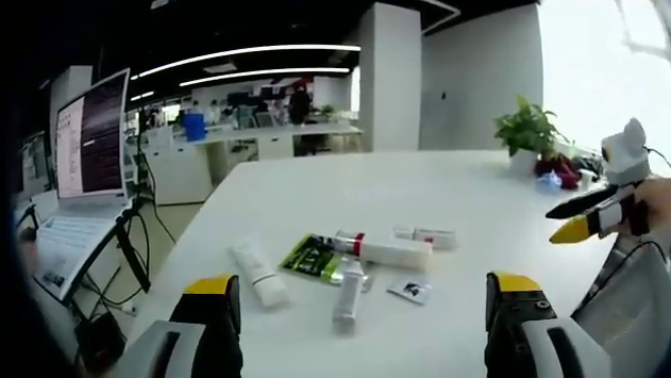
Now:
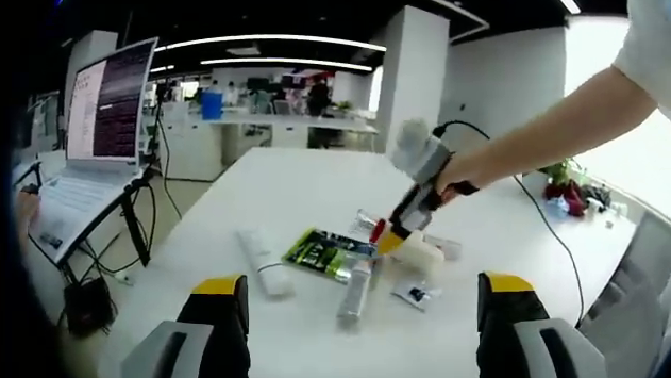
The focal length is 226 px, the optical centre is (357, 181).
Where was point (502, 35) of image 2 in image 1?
[474, 20]
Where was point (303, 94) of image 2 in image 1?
[284, 103]
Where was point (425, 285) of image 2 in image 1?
[422, 279]
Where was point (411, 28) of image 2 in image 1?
[382, 24]
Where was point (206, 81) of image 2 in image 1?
[187, 103]
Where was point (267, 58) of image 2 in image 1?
[244, 72]
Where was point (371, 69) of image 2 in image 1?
[348, 70]
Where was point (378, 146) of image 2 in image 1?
[364, 145]
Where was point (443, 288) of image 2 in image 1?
[440, 279]
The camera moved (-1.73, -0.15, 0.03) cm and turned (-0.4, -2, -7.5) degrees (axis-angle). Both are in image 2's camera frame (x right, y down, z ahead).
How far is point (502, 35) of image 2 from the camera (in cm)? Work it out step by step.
Same point in image 1: (474, 20)
Lens distortion: too large to triangulate
Estimated depth ≈ 209.4 cm
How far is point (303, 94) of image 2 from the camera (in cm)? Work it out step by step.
Same point in image 1: (284, 103)
Lens distortion: too large to triangulate
Estimated depth ≈ 461.6 cm
